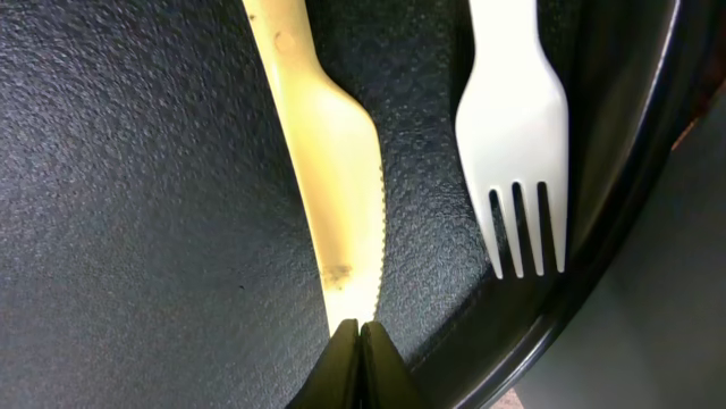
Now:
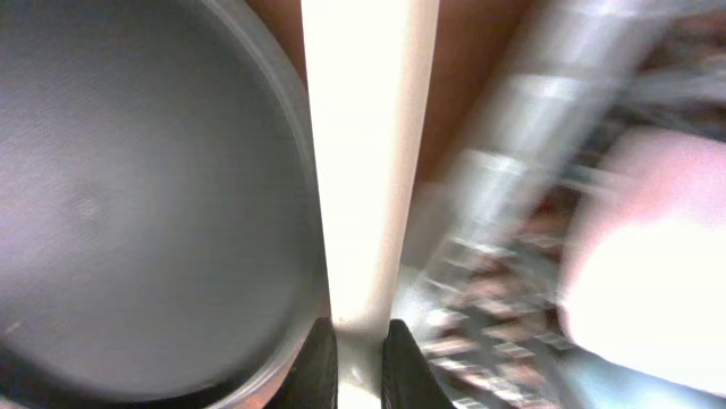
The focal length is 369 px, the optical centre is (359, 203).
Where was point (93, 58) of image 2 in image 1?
out of view
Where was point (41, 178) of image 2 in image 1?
out of view
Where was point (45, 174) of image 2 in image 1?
out of view
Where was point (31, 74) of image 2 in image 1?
out of view
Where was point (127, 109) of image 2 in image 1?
out of view
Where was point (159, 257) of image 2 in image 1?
[114, 225]
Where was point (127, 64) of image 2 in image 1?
out of view
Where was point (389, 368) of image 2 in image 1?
on the gripper
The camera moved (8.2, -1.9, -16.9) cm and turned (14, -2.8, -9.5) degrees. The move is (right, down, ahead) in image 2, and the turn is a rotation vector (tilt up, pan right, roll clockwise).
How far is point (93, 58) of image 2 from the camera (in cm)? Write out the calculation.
Match in image 1: out of view, so can't triangulate
Depth ≈ 24.9 cm
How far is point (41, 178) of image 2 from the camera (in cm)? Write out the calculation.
Match in image 1: out of view, so can't triangulate
Depth ≈ 27.0 cm
